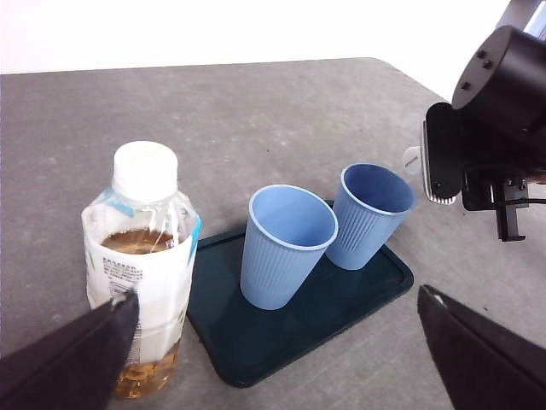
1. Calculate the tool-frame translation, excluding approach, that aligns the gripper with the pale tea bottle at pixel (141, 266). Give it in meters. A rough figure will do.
0.07m left; 0.03m down
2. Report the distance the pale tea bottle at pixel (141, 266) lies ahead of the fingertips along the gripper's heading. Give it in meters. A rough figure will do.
0.07m
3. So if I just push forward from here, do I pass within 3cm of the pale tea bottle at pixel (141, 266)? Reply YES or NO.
NO
